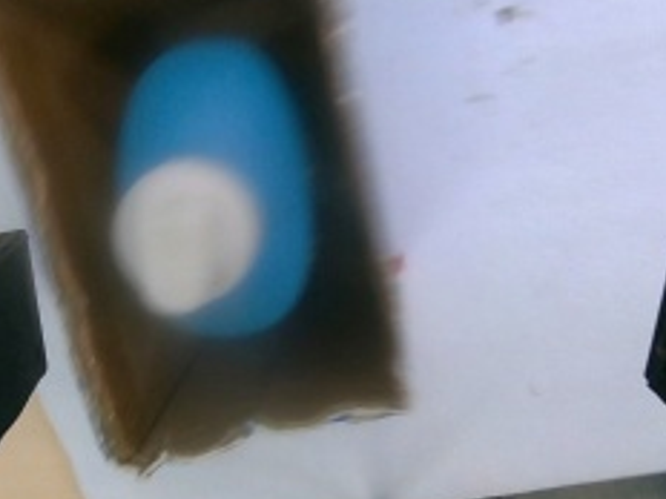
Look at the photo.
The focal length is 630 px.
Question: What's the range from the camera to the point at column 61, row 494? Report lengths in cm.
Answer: 38.3 centimetres

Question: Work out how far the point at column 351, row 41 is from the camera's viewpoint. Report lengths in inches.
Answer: 12.4 inches

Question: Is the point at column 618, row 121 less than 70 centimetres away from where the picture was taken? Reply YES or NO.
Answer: YES

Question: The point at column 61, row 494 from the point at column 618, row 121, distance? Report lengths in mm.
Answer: 386 millimetres

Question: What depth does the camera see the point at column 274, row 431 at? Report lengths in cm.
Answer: 35.9 centimetres

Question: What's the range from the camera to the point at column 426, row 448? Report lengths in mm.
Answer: 358 millimetres

